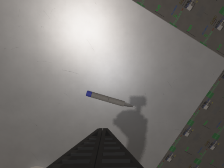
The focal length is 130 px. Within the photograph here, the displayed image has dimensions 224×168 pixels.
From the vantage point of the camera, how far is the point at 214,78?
369 millimetres

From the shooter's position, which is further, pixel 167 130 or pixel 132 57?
pixel 167 130

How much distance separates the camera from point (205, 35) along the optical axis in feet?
3.683

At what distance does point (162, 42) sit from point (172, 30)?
0.125 feet

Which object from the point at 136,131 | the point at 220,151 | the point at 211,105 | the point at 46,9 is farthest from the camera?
the point at 220,151

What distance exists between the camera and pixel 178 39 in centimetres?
34.7

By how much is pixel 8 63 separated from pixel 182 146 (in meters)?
1.542

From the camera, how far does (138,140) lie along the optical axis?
1.304ft

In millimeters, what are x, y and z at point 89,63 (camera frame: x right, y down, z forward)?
(-60, -56, 352)

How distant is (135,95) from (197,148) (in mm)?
1390

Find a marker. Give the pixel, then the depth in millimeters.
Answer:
(108, 99), 355 millimeters

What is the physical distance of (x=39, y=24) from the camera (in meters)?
0.331

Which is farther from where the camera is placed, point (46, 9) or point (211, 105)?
point (211, 105)

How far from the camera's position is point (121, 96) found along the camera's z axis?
1.217 feet

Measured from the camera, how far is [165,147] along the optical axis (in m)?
0.404

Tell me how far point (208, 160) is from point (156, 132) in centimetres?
144.9

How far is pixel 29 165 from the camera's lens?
15.84 inches

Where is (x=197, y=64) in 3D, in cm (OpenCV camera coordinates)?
(23.8, -5.4, 36.1)
